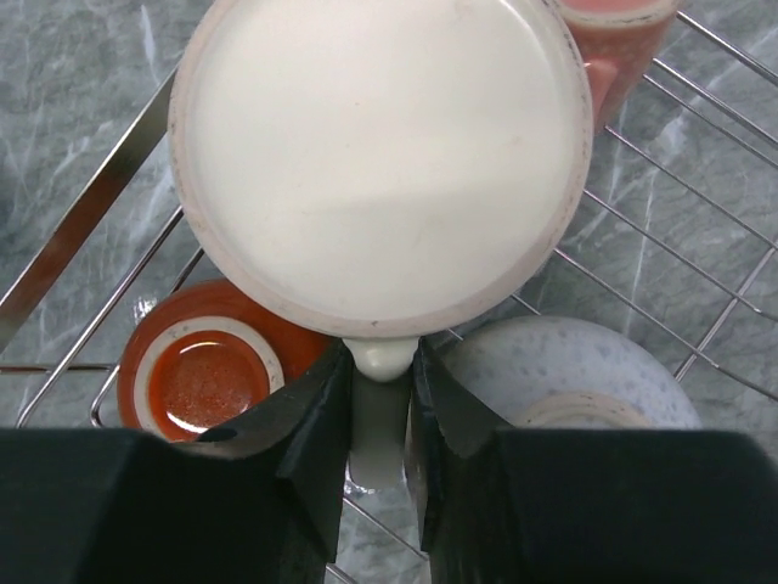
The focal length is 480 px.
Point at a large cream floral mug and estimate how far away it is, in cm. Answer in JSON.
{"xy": [383, 146], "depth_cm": 11.2}
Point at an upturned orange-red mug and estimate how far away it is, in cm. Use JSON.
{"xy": [213, 371], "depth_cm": 16.1}
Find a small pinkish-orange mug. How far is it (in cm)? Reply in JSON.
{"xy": [614, 29], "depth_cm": 13.4}
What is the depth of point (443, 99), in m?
0.11
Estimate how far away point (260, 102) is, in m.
0.11
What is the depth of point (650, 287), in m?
0.24
